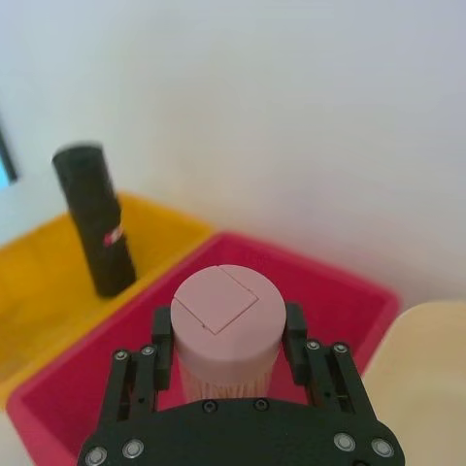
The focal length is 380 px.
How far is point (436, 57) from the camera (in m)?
0.268
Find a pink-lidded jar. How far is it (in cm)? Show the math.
Location: (227, 310)
Opposite edges: (175, 335), (283, 328)
Apparent span = √((283 − 175)² + (335 − 328)²) = 108 px
Physical span ≈ 4.4 cm
Depth = focal length × physical span / apparent span = 380 × 4.4 / 108 = 15.5 cm
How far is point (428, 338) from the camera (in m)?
0.294
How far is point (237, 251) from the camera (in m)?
0.380
